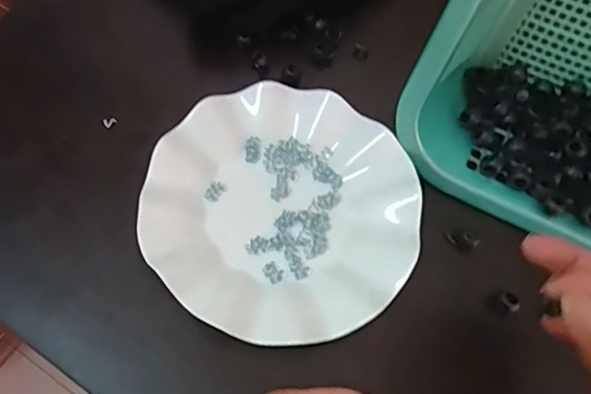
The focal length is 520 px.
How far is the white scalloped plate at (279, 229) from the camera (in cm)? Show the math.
Opposite edges: (136, 213), (421, 213)
Physical span ≈ 20.1 cm
Span in the image = 421 - 136 = 285 px
Depth = focal length * physical span / span in the image = 520 * 20.1 / 285 = 36.7 cm
